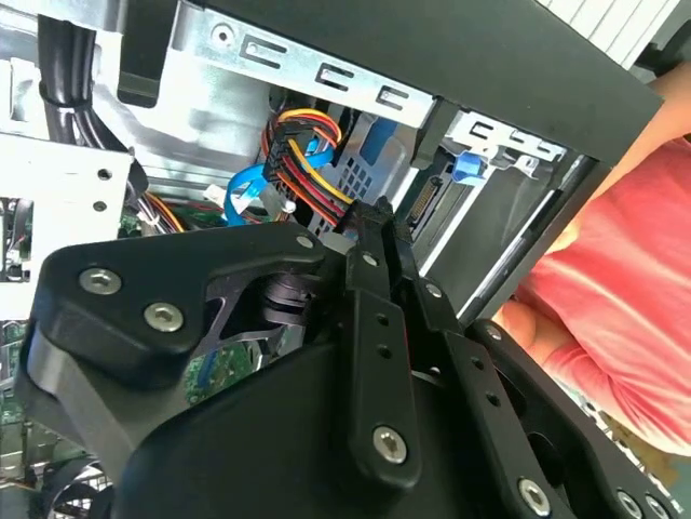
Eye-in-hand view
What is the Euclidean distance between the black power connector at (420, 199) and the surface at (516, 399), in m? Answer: 0.115 meters
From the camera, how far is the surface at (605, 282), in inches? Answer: 25.5 inches
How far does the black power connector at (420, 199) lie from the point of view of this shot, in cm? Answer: 20.1 centimeters
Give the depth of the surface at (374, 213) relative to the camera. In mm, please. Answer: 155 millimeters
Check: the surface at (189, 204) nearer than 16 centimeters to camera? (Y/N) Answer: N
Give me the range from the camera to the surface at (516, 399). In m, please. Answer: 0.104 meters
